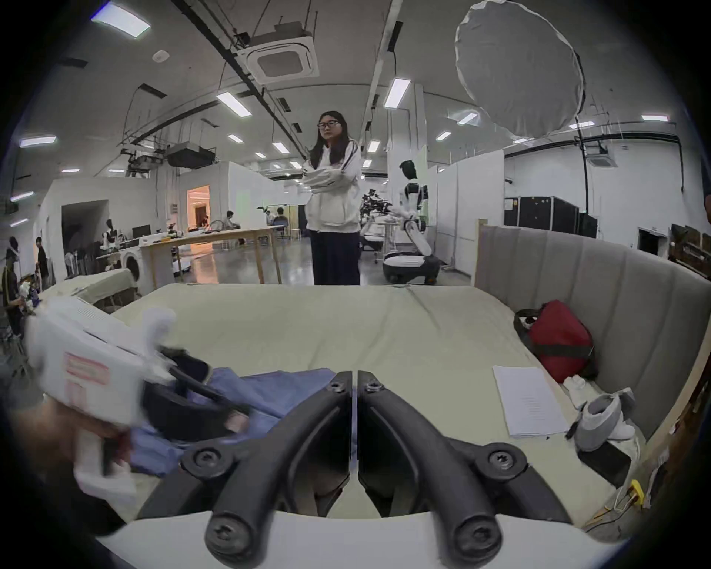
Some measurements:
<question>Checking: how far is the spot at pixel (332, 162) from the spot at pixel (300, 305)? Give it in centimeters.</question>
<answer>96.5 centimeters</answer>
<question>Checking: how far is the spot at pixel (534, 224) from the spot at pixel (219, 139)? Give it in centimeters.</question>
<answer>931.4 centimeters</answer>
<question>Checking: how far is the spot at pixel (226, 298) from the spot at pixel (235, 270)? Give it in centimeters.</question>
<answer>315.1 centimeters</answer>
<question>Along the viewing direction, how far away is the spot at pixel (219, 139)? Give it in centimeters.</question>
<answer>515.4 centimeters</answer>
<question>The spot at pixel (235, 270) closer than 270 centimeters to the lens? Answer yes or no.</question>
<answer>no</answer>
